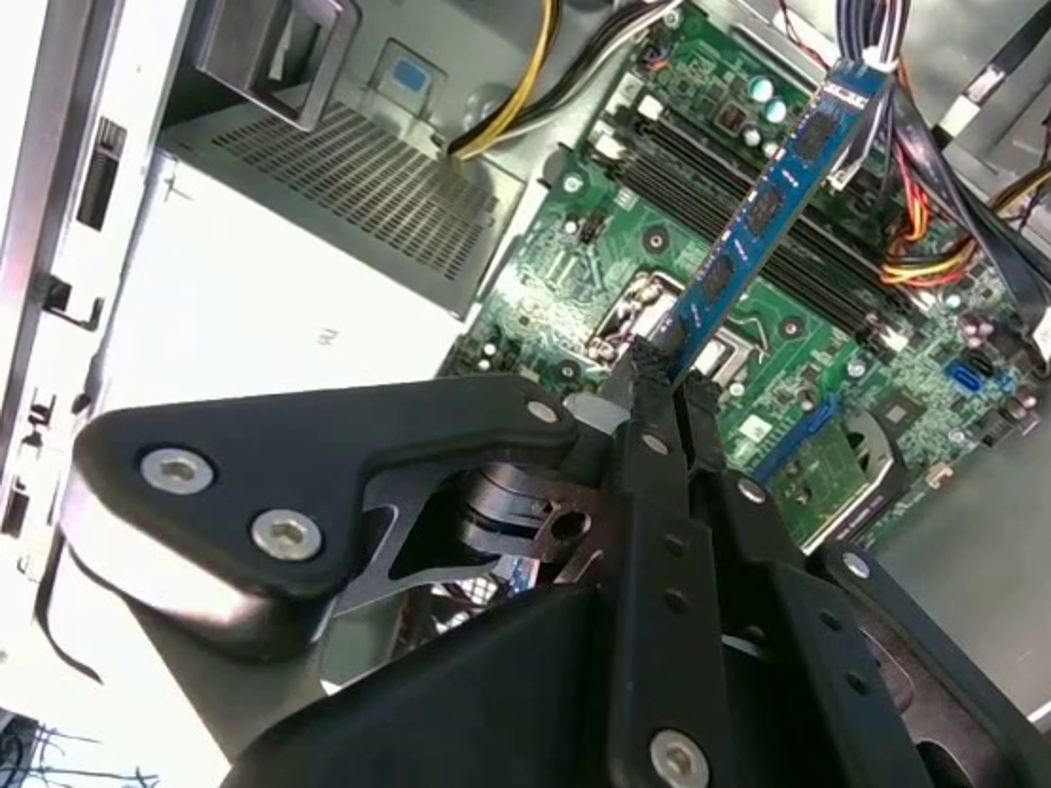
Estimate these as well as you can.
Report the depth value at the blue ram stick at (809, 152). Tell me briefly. 15.2 cm from the camera.
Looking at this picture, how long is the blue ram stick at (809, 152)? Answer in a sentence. I make the blue ram stick at (809, 152) about 6.9 cm.
